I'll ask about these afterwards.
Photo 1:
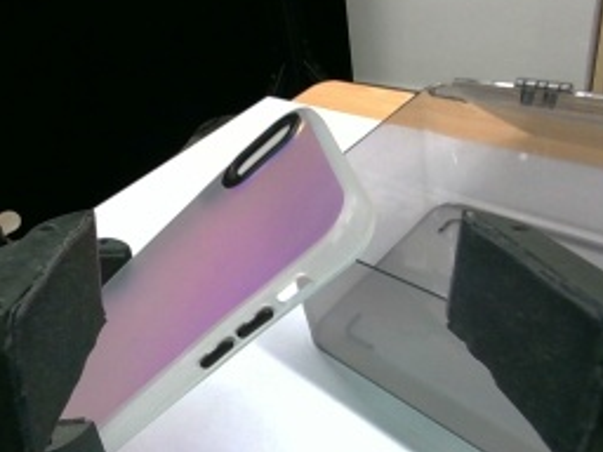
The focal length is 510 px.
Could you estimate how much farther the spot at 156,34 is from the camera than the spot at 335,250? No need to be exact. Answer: 123 cm
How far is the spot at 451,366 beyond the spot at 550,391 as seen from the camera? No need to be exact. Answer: 15 cm
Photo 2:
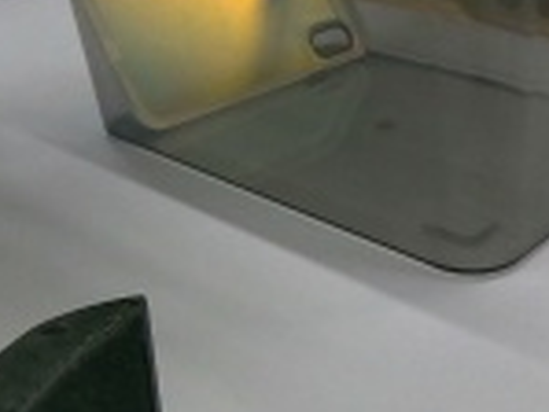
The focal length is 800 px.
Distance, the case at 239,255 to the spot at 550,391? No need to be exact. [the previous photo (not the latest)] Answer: 8 cm
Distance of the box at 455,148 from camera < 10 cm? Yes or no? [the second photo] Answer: no
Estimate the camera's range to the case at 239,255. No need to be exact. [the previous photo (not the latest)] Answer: 13 cm
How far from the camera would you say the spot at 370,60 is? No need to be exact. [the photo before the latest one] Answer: 174 cm
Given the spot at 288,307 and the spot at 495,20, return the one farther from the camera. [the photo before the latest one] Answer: the spot at 495,20
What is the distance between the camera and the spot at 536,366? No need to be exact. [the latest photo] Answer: 22 cm
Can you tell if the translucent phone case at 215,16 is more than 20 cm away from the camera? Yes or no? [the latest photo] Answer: yes
